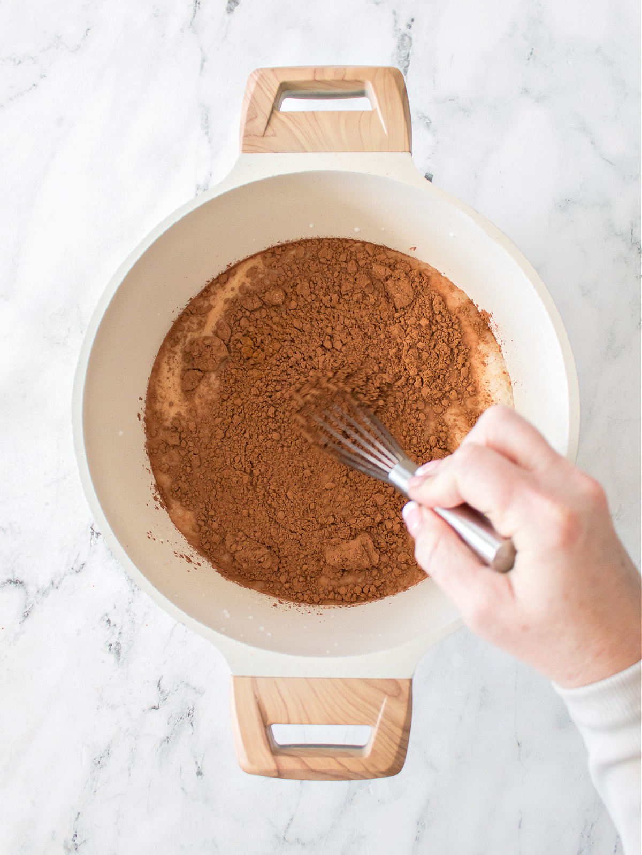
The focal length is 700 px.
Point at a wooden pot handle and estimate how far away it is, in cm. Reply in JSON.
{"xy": [320, 710], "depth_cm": 33.5}
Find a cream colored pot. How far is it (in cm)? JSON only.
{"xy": [130, 340], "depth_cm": 38.0}
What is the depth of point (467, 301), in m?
0.401
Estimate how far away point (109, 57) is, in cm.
43.6
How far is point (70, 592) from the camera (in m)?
0.430
